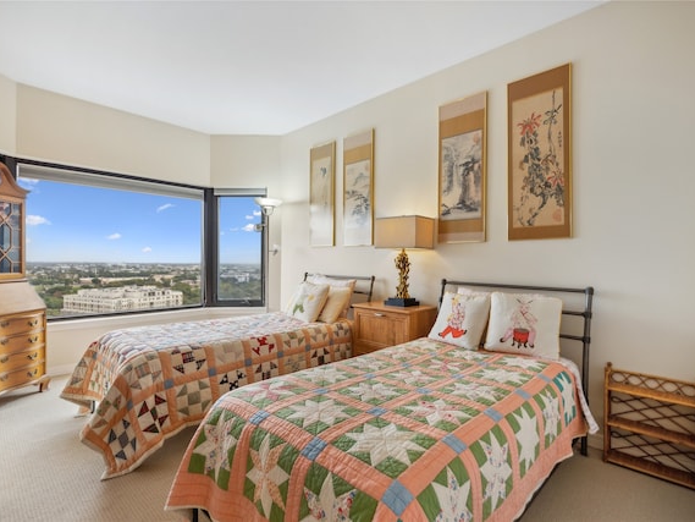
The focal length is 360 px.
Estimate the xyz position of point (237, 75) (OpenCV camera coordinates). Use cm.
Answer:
(-107, -181, 351)

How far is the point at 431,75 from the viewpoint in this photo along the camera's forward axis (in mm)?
3468

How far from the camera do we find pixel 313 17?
2.67m

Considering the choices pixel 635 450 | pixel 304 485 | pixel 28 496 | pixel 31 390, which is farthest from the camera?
pixel 31 390

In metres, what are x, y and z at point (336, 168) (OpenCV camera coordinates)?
(-0.13, -1.13, 4.40)

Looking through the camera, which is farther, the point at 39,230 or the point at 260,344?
the point at 39,230

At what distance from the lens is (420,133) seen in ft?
11.7

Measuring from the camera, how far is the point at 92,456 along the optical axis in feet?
7.92

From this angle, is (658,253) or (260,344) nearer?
(658,253)

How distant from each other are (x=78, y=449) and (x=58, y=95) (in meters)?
3.63

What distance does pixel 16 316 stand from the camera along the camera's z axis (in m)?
3.22

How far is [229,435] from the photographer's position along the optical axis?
153 cm

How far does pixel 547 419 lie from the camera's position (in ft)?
6.00

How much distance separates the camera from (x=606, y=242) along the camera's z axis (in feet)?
8.12

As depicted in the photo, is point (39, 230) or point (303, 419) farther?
point (39, 230)

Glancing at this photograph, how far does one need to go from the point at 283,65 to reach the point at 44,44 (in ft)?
6.45

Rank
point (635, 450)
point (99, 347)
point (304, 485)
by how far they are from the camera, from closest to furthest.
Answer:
point (304, 485) < point (635, 450) < point (99, 347)

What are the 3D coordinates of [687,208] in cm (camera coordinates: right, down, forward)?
(206, -32, 219)

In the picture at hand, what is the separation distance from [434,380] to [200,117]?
4277mm

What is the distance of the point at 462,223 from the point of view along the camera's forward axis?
322 centimetres

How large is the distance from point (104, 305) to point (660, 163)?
5541 millimetres

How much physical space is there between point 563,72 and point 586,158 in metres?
0.67

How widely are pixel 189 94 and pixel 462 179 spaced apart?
9.89 feet
